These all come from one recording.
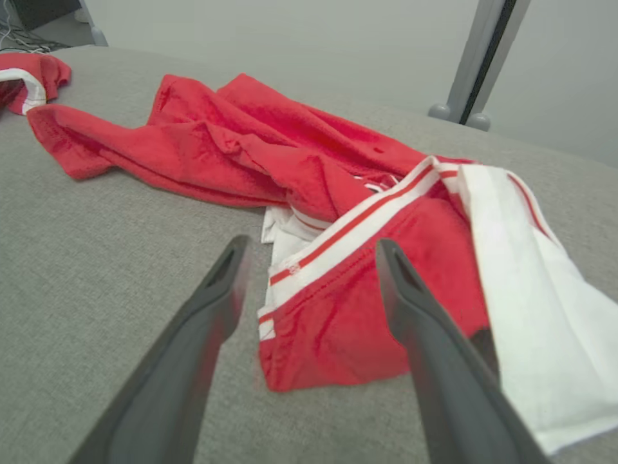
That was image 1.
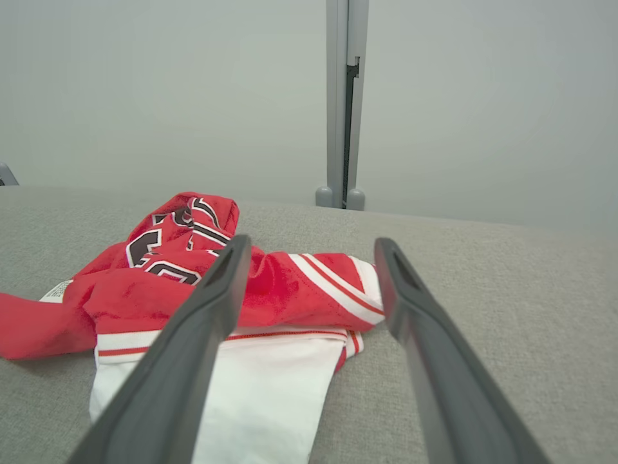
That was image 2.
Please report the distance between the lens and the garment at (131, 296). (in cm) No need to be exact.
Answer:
21 centimetres
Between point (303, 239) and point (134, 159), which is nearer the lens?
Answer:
point (303, 239)
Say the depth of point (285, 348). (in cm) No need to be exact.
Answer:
21 centimetres
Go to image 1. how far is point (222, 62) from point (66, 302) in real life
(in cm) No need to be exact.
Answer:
71 centimetres
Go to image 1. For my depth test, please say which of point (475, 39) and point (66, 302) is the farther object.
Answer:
point (475, 39)
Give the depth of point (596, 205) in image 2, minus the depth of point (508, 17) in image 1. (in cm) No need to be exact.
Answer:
12 centimetres
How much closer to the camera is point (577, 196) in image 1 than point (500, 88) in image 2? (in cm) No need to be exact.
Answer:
26 centimetres
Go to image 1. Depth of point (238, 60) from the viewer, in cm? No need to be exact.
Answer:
71 centimetres
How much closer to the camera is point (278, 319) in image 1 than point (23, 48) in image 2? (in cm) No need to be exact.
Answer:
53 centimetres
